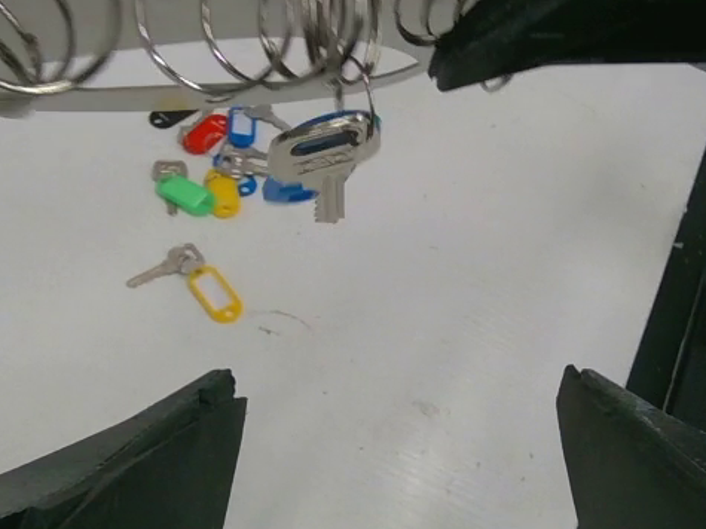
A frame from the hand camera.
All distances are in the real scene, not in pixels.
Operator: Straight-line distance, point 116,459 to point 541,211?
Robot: 479 mm
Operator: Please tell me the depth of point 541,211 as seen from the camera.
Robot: 525 mm
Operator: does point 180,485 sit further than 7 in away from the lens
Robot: no
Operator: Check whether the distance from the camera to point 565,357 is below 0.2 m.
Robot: no
